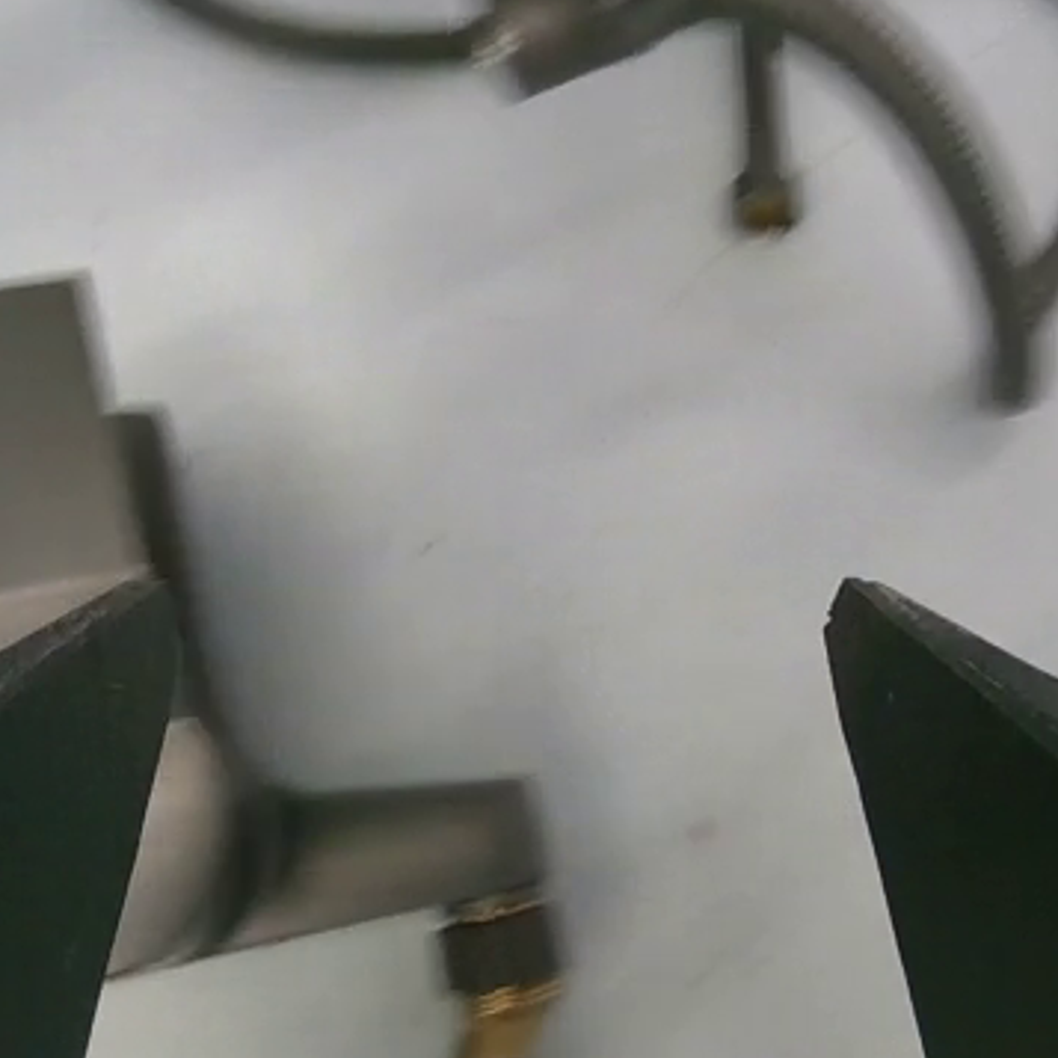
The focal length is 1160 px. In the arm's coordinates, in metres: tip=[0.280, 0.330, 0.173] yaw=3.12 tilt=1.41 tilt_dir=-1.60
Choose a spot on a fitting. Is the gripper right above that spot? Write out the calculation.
Fitting: pixel (499, 940)
Going straight down, the gripper lands at: (461, 833)
Error right in the image ~ 0.008 m
Error up in the image ~ -0.022 m
Image right, in the arm's axes = (cos(yaw), sin(yaw)) = (cos(3.12), sin(3.12)) = (-1.000, 0.022)
Image up, in the arm's axes = (-sin(yaw), cos(yaw)) = (-0.022, -1.000)
Move = error right * image right + error up * image up = 0.008 * (-1.000, 0.022) + (-0.022) * (-0.022, -1.000) = (-0.008, 0.022) m
New position = tip + move = (0.280, 0.330) + (-0.008, 0.022) = (0.272, 0.352) m
Length of the move = sqrt((-0.008)**2 + 0.022**2) = 0.023 m
Lined up (within 0.02 m)? 0.023 >= 0.02, so no
